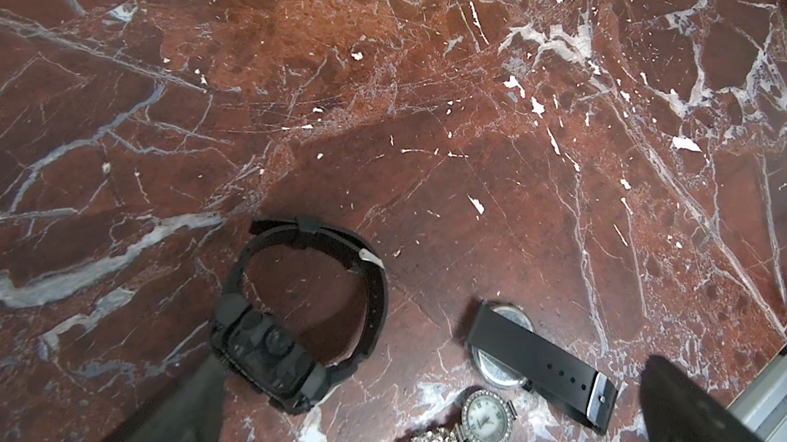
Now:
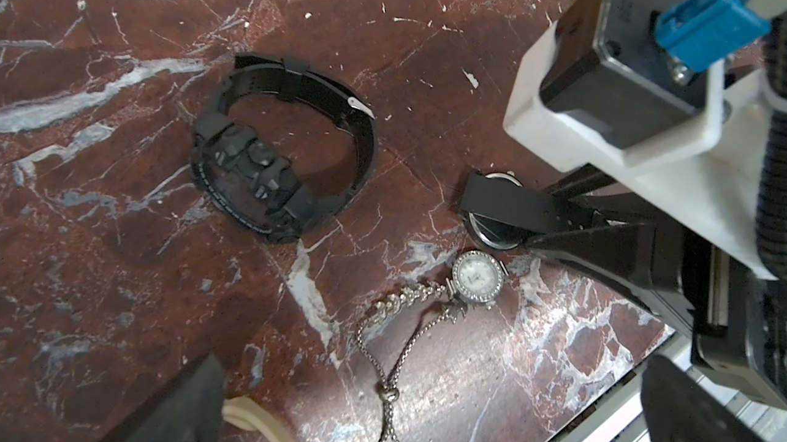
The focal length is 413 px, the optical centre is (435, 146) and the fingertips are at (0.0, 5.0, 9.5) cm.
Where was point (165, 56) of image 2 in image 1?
[184, 212]
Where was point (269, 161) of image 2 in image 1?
[286, 349]
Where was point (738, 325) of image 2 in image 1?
out of view
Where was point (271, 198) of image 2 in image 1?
[287, 385]
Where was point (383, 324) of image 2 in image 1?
out of view
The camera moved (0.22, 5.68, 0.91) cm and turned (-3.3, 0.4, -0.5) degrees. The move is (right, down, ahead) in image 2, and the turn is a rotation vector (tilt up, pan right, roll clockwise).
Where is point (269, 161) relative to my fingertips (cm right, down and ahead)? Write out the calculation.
Match in image 1: (286, 349)
Lens distortion: small
Corrected for the turn = (286, 349) rotated by (3.3, -0.4, 0.5) degrees = (285, 319)
Parallax in y = 319 - 161 = 158 px
Pixels from centre = 319 - 146 = 173 px
Depth = (focal length * move down - pixels from centre * move ahead) / parallax = (413 * 5.68 - 173 * 0.91) / 158 = (2345.84 - 157.43) / 158 = 2188.41 / 158 = 13.9 cm
Right of the camera = (x - centre x) * depth / focal length = (269 - 435) * 13.9 / 413 = -5.6 cm
Down from the camera = (y - centre y) * depth / focal length = (161 - 146) * 13.9 / 413 = 0.5 cm
From the fingertips = (right, down, depth) - fingertips = (-5.6, 0.5, 13.9) - (0.0, 5.0, 9.5) = (-5.6, -4.5, 4.4) cm
Would the fingertips close on that exact spot? no
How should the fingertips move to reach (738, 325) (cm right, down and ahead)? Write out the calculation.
Match in image 1: out of view, so can't triangulate
Depth by eye: about 11.8 cm
Right of the camera: about 8.7 cm
Down from the camera: about 4.8 cm
From the fingertips = (right, down, depth) - fingertips = (8.7, 4.8, 11.8) - (0.0, 5.0, 9.5) = (8.7, -0.2, 2.3) cm
Would the fingertips close on that exact spot? no
